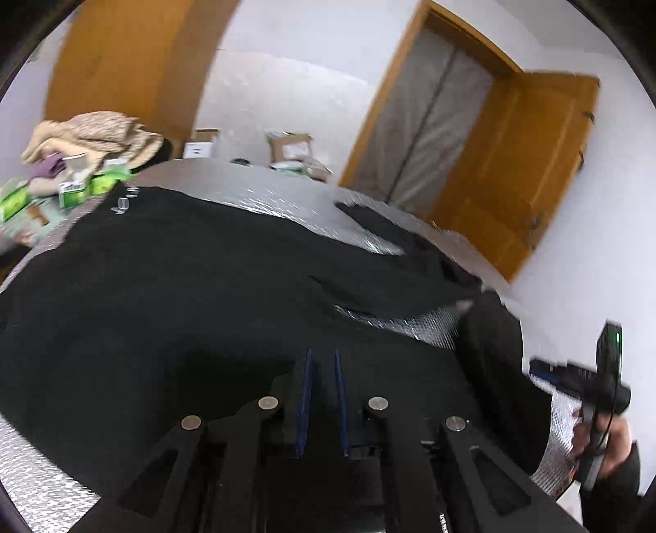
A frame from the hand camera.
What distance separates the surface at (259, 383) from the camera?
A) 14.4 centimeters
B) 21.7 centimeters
A)
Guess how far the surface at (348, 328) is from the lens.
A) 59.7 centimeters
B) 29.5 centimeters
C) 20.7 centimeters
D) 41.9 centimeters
C)
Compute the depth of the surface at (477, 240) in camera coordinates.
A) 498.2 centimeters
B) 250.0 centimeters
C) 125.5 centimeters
C)
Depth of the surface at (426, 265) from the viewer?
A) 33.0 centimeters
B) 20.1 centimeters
A)
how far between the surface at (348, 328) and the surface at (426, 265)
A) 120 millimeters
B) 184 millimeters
B)
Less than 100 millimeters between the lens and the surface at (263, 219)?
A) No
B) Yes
A)
